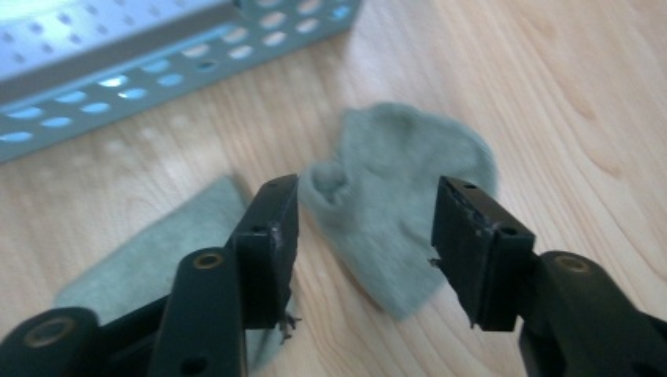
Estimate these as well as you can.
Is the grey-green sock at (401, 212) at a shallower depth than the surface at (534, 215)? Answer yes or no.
Yes

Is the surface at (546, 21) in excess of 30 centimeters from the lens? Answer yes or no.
No

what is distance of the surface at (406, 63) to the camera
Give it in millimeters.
Approximately 165 millimeters

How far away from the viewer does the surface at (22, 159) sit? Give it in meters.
Approximately 0.143 meters

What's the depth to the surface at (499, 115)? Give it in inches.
Approximately 6.7 inches

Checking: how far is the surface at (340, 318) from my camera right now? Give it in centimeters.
Approximately 15.5 centimeters

